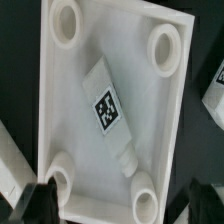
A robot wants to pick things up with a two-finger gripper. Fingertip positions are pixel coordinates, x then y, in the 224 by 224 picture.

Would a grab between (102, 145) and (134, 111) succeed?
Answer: Yes

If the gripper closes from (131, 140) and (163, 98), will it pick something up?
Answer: No

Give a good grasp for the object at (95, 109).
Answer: [[97, 134], [130, 97]]

